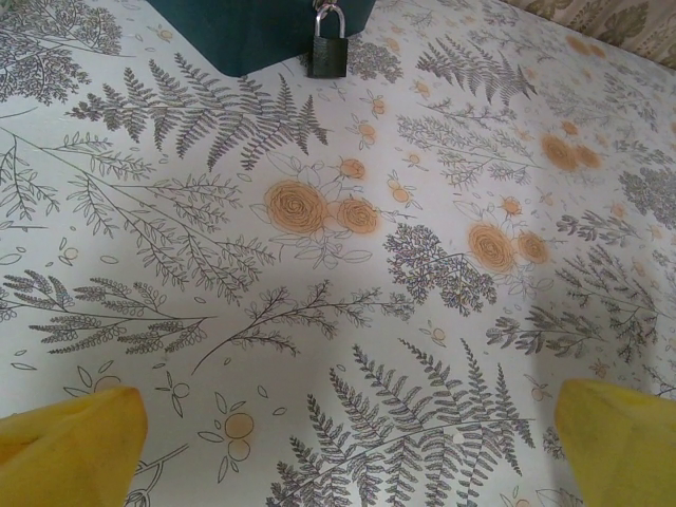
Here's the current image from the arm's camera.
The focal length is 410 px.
[request] Camera-wise, the spot at (283, 177) or the spot at (373, 118), which is closer?
Options: the spot at (283, 177) | the spot at (373, 118)
[reply] the spot at (283, 177)
[request] Measure the spot at (283, 177) to the spot at (657, 43), straight line.
Options: 392 millimetres | 2242 millimetres | 1254 millimetres | 701 millimetres
[reply] 701 millimetres
[request] How far off is the spot at (620, 224) from whoever took this picture?
Options: 1648 millimetres | 184 millimetres | 793 millimetres | 381 millimetres
[reply] 381 millimetres
